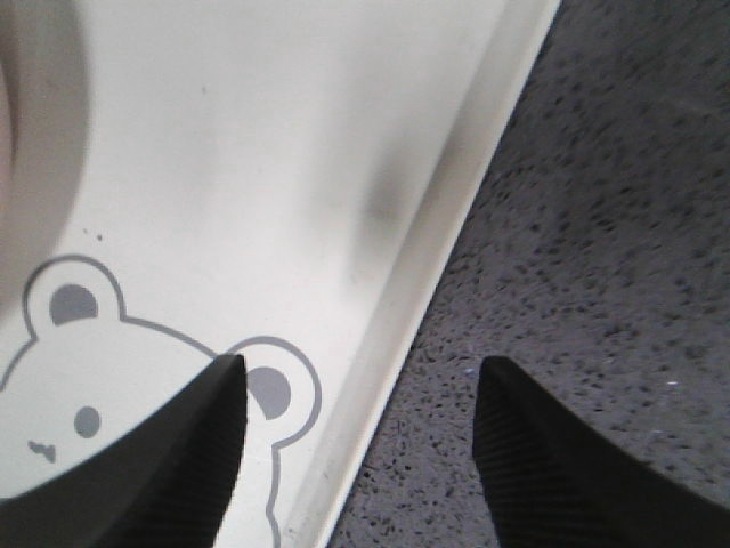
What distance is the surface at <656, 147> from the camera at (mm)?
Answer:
166 millimetres
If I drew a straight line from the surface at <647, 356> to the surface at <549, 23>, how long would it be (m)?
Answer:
0.100 metres
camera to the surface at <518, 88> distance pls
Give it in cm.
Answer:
16.1 centimetres
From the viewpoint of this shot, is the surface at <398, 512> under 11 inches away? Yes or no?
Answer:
yes
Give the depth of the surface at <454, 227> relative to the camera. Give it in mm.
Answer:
167 millimetres
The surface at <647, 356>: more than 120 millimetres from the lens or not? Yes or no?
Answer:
yes
